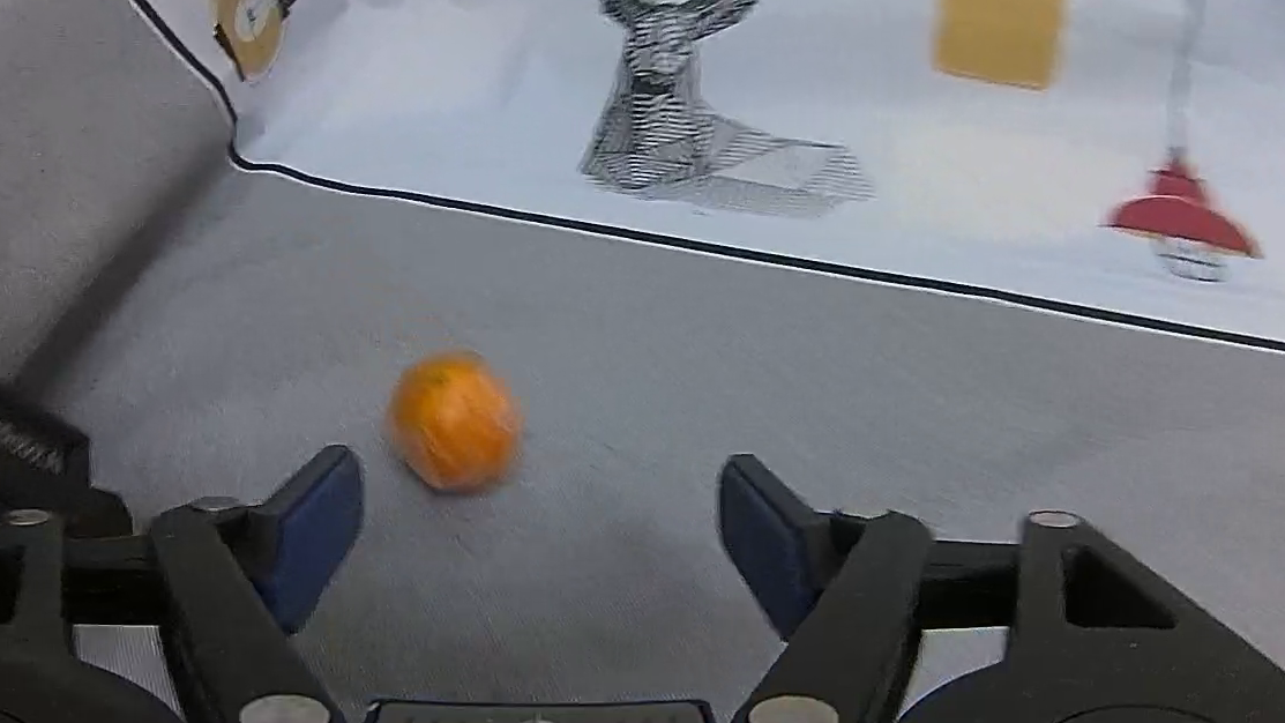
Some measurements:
2 centimeters of clearance, enough for the orange? Answer yes or no.
Answer: no
